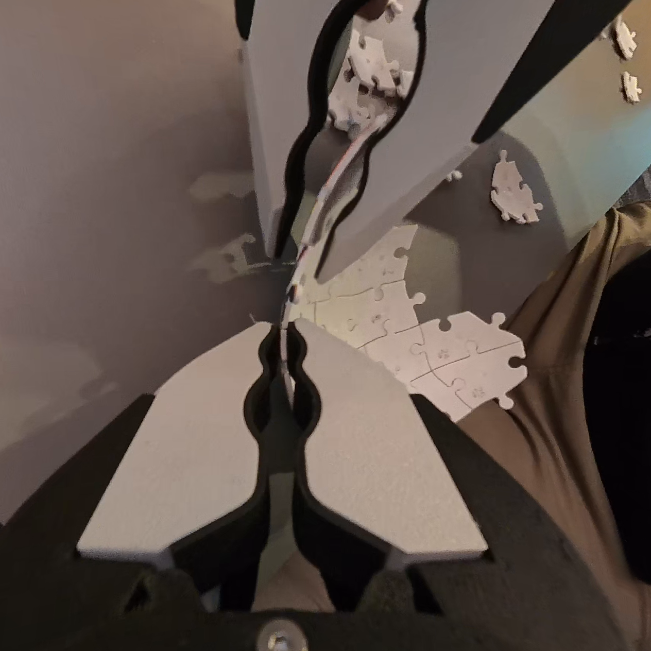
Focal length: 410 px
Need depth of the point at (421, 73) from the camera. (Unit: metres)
0.109 metres
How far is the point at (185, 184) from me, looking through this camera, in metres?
0.160 metres
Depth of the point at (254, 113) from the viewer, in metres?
0.123 metres
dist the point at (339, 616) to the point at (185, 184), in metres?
0.153 metres
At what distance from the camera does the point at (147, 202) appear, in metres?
0.149 metres
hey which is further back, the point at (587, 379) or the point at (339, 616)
the point at (587, 379)
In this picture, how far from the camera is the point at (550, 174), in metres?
0.348 metres
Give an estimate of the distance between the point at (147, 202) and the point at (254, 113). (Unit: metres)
0.054 metres
